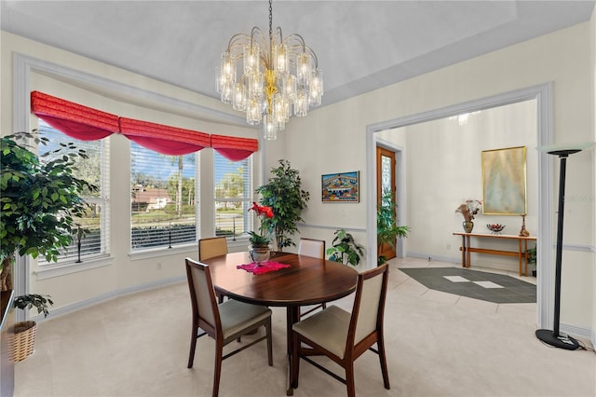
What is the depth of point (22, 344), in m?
2.102
